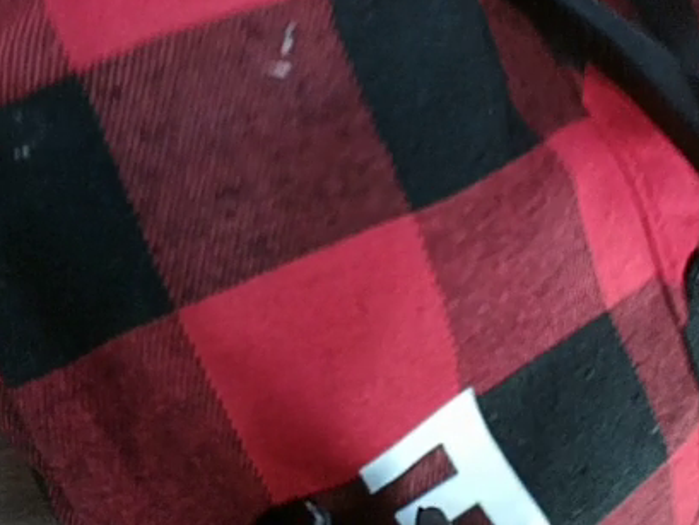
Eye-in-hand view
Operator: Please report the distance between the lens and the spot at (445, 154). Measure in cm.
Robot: Approximately 9.3 cm
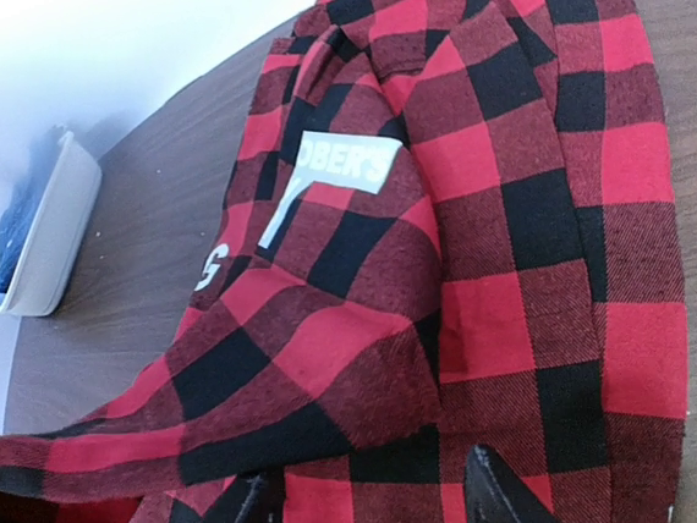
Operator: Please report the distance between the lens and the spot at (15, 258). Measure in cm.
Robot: Approximately 47.3 cm
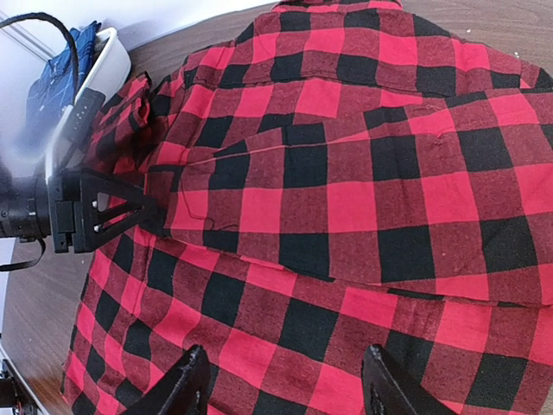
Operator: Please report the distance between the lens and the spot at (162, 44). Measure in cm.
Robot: Approximately 43.9 cm
